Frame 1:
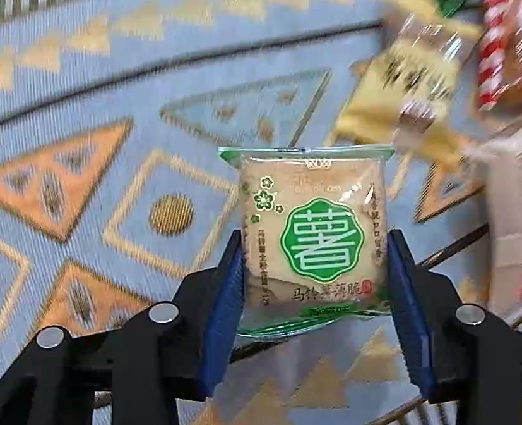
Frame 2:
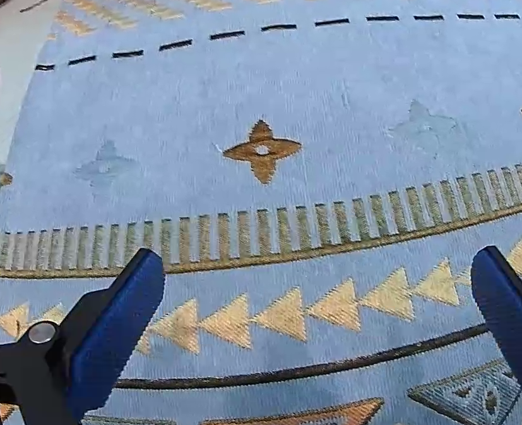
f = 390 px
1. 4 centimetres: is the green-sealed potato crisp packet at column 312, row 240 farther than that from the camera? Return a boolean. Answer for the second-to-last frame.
true
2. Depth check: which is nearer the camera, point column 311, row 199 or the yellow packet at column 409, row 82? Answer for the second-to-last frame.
point column 311, row 199
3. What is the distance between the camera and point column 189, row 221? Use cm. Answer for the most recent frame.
20.9
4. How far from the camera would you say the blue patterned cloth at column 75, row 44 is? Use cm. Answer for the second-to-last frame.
15.8
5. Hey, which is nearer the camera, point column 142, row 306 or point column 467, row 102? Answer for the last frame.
point column 142, row 306
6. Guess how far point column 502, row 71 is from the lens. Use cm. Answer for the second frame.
22.9
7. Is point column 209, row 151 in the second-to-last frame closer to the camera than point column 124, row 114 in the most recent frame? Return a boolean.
true
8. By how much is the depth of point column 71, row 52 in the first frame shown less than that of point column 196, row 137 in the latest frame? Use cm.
7.4
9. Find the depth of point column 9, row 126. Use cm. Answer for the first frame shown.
14.8
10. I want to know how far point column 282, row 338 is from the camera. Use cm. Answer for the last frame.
18.1
